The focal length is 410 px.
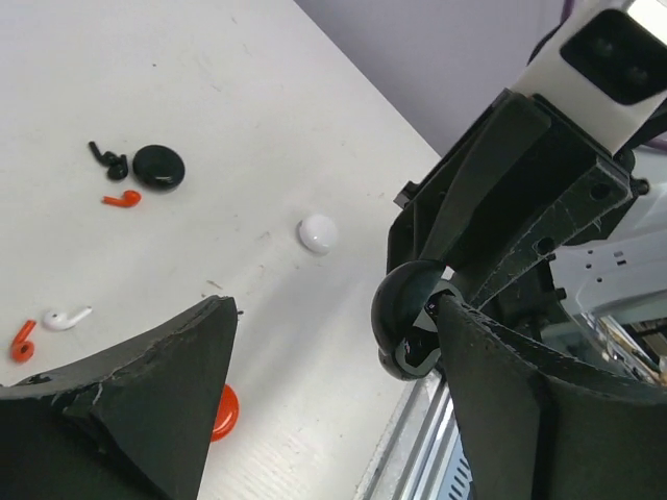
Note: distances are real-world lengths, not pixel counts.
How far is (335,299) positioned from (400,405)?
139mm

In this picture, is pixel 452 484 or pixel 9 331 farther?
pixel 452 484

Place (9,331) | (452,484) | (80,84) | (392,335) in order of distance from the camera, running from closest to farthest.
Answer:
(392,335) → (9,331) → (80,84) → (452,484)

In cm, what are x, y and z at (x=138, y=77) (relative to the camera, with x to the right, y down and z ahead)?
(-21.9, -19.8, 45.3)

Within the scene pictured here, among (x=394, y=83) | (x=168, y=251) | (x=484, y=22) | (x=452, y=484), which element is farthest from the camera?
(x=394, y=83)

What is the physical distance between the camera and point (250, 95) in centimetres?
53.8

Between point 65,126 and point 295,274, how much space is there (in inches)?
10.47

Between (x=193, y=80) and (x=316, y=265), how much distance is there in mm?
272

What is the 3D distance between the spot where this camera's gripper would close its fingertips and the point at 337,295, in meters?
0.323

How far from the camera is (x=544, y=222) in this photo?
18.9cm

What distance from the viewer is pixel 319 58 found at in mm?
661

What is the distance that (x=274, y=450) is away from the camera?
14.12 inches

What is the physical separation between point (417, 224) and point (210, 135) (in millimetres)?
338

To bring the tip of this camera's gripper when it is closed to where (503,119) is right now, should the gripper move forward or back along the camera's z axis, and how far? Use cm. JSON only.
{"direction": "forward", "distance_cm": 3.2}

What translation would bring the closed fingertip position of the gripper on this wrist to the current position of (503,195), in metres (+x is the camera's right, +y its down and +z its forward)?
(0.088, -0.048, 0.061)

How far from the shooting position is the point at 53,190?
0.353 meters

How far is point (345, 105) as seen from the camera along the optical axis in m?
0.642

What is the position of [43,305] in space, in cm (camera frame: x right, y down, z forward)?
(-22.5, 4.0, 31.2)

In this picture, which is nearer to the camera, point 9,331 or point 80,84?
point 9,331

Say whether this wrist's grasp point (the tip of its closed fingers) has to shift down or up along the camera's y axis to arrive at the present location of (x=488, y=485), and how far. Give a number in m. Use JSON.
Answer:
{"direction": "down", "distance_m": 0.037}

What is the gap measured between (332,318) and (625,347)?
2.228 ft

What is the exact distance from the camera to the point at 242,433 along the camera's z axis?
35.0 centimetres

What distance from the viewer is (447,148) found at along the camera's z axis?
2.490 feet

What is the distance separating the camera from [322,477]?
0.372 metres

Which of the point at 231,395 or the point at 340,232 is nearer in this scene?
the point at 231,395

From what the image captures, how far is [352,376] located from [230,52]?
1.481 feet

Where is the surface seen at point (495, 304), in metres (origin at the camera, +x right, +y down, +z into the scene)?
(0.201, 0.063, 0.506)
